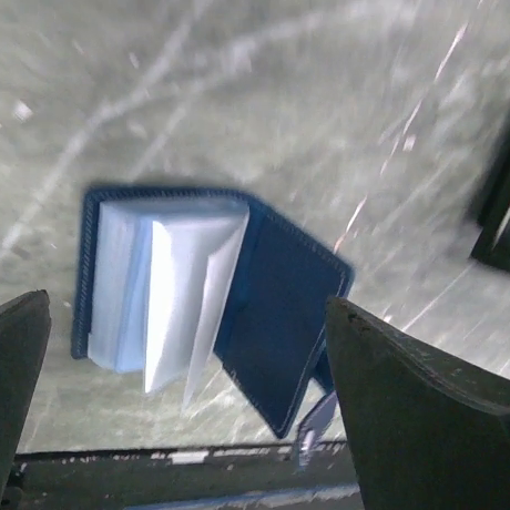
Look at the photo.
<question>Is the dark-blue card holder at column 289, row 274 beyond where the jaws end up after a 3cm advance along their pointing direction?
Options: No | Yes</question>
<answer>Yes</answer>
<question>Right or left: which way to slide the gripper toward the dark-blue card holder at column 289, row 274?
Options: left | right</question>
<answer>right</answer>
